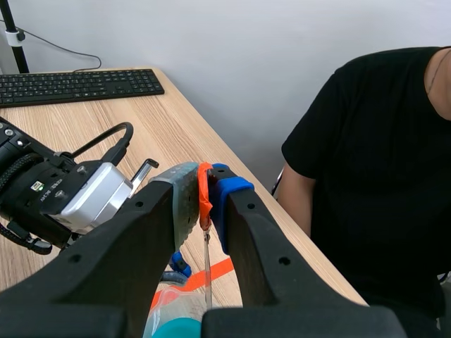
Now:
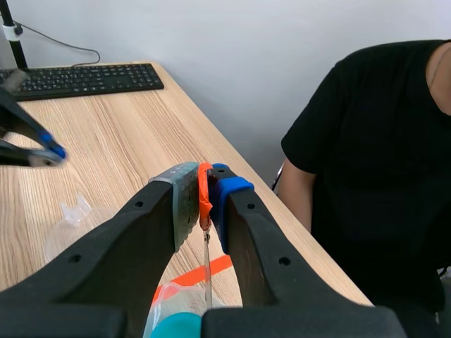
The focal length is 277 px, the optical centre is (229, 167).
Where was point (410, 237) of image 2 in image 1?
[410, 242]
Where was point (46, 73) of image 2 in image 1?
[47, 78]
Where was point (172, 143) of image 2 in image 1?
[172, 148]
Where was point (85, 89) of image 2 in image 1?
[86, 94]
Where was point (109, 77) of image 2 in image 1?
[110, 83]
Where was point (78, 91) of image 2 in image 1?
[79, 96]
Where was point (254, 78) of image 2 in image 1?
[253, 84]
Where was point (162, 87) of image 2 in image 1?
[162, 92]
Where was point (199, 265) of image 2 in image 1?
[199, 270]
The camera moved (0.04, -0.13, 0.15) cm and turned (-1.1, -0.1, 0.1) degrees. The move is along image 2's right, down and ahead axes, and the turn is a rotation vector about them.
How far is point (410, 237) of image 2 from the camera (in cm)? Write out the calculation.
Match in image 1: (410, 242)
Lens distortion: small
Without the rotation = (410, 242) rotated by (1.1, 0.1, -0.1) degrees = (410, 236)
Parallax in y = 236 - 237 = -1 px, too small to triangulate
Depth ~ 53.0 cm
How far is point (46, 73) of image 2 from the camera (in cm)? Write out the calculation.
Match in image 1: (47, 78)
Lens distortion: small
Without the rotation = (47, 78) rotated by (1.1, 0.1, -0.1) degrees = (46, 73)
Parallax in x = 46 - 46 = 0 px, too small to triangulate
Depth ~ 65.0 cm
